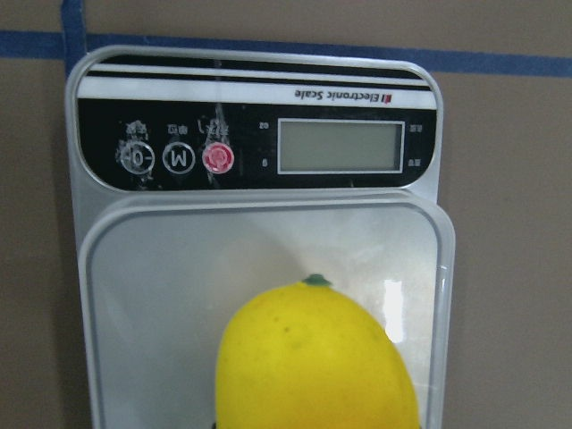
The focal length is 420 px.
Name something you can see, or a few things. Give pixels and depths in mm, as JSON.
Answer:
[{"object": "blank display", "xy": [340, 147], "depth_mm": 178}]

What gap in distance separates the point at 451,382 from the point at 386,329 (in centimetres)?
8.2

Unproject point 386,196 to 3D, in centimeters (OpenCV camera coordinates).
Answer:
(4.2, -0.9, 17.6)

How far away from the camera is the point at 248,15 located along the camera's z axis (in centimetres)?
17.2

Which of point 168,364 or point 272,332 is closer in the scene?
point 272,332

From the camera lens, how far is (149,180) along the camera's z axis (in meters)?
0.16

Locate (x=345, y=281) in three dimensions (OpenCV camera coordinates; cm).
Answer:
(2.4, 2.7, 17.3)

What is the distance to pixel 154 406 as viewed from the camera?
0.533 ft

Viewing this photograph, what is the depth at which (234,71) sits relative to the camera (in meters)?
0.16

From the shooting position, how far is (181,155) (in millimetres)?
164

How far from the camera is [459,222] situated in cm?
21.3

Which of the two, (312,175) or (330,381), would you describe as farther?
(312,175)

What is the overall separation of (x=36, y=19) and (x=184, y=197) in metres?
0.09

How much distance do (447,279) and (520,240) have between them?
0.07m

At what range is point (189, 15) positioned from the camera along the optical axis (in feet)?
0.55

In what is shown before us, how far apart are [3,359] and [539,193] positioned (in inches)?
10.59

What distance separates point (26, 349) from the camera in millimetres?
176

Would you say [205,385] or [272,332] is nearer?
[272,332]
